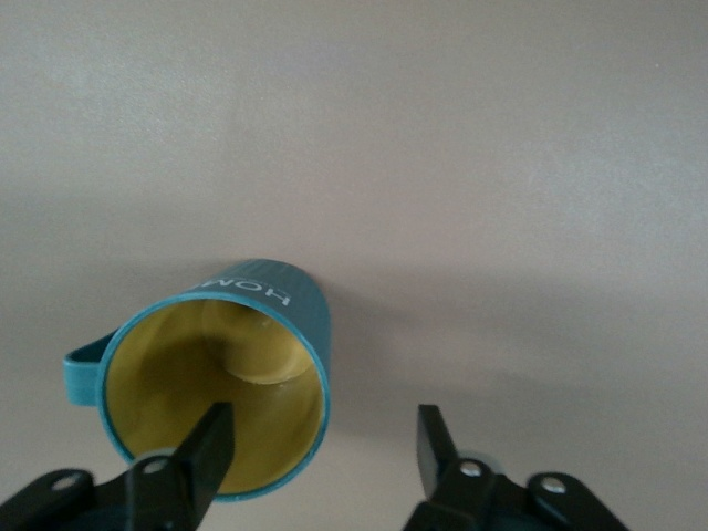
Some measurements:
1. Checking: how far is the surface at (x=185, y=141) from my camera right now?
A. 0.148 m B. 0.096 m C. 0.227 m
C
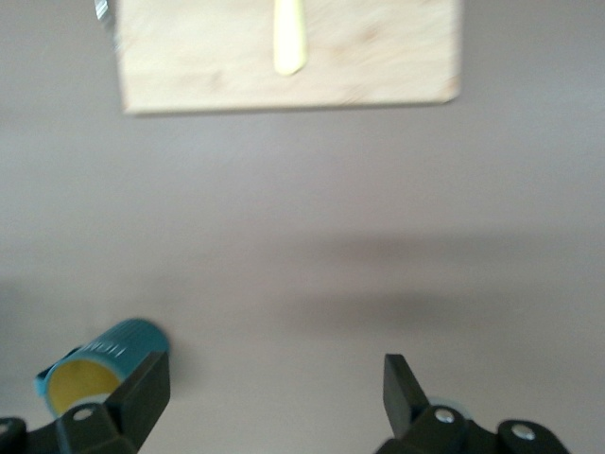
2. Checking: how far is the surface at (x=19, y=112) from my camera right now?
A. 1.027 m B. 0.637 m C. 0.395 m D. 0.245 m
C
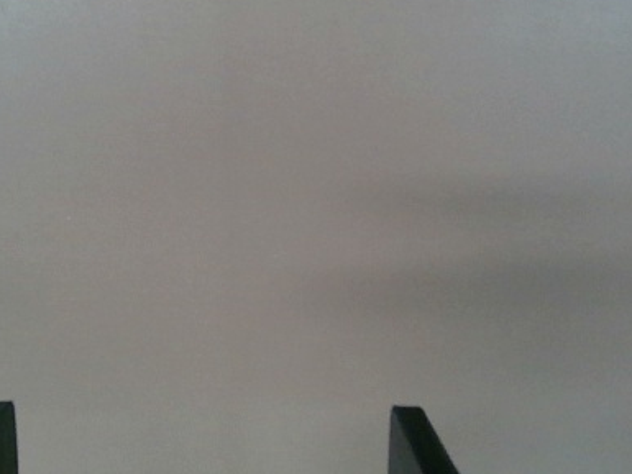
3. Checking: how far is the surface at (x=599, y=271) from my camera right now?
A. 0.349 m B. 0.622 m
B
